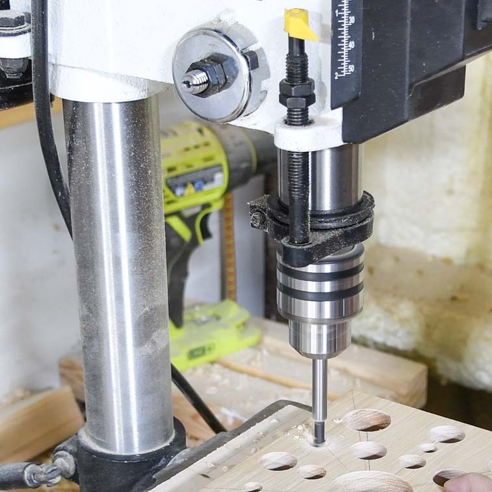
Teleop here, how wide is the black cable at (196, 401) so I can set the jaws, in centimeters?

Somewhere near 0.8 centimeters.

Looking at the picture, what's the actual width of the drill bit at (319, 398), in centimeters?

Probably around 1.0 centimeters.

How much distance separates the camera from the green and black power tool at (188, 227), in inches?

The depth is 59.1 inches.

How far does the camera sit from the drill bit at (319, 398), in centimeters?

101.8 centimeters, roughly.

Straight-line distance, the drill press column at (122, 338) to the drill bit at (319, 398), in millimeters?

Approximately 132 millimeters.

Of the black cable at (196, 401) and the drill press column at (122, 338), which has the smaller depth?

The drill press column sits closer.

